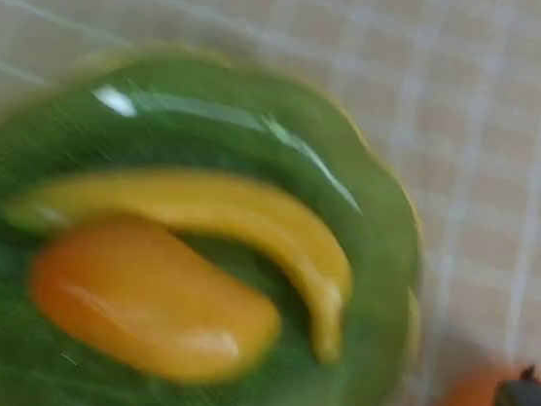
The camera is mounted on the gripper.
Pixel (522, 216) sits 0.539 m from the camera.
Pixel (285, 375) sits 0.437 m from the camera.
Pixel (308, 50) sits 0.539 m from the camera.
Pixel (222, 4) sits 0.531 m from the camera.
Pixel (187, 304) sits 0.388 m from the camera.
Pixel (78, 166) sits 0.447 m from the camera.
